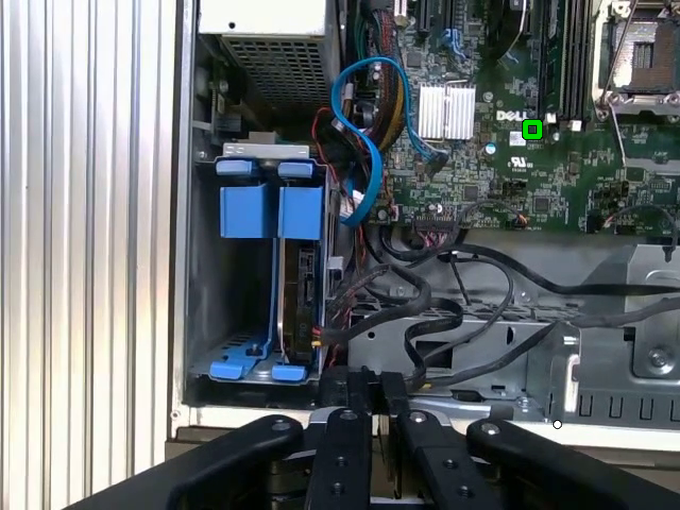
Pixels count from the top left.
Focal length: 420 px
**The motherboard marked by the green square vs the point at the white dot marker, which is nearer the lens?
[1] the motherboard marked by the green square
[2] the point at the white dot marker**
[2]

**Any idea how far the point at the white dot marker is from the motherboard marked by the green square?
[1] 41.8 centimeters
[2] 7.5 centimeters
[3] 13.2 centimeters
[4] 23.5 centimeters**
[4]

